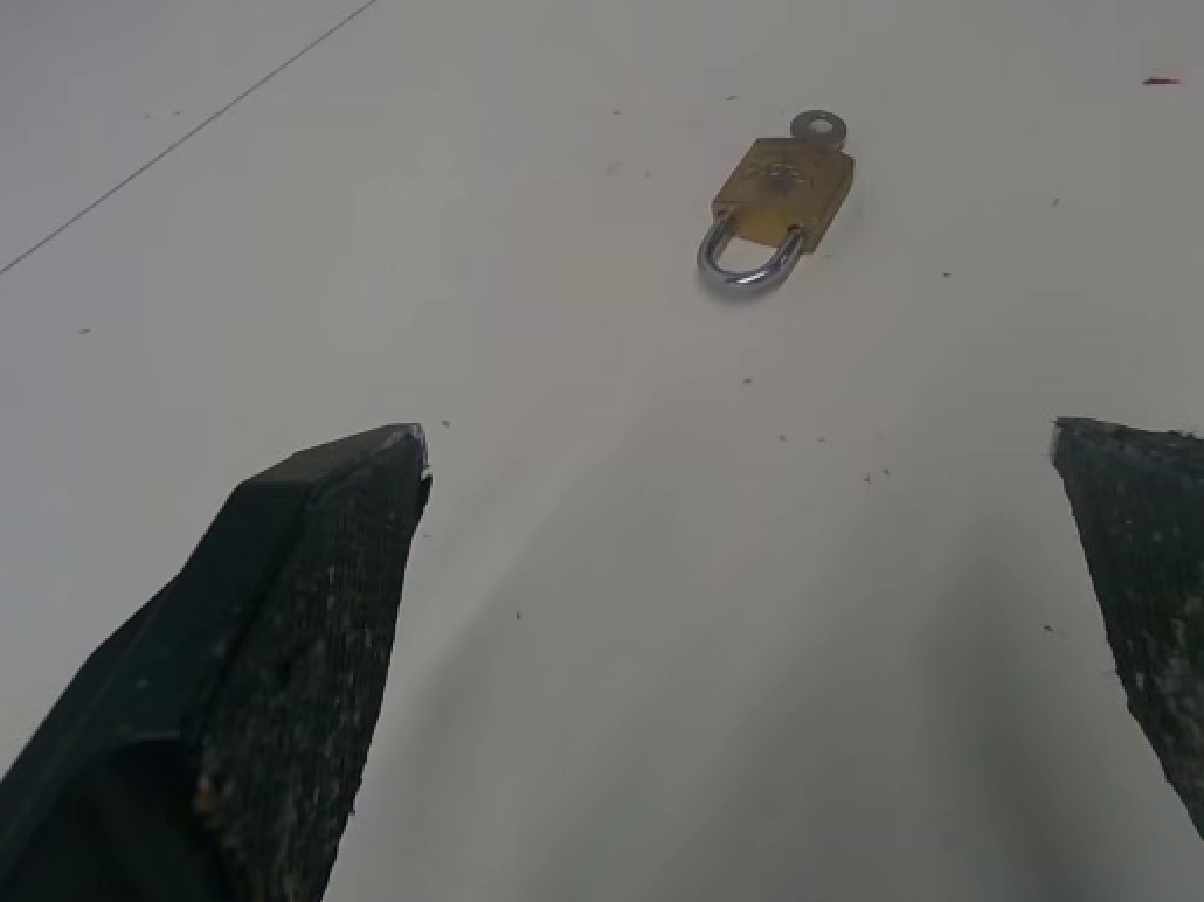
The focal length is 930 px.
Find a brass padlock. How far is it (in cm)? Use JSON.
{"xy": [789, 185], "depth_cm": 18.7}
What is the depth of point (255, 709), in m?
0.063
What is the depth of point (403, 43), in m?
0.269
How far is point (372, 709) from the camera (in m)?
0.085
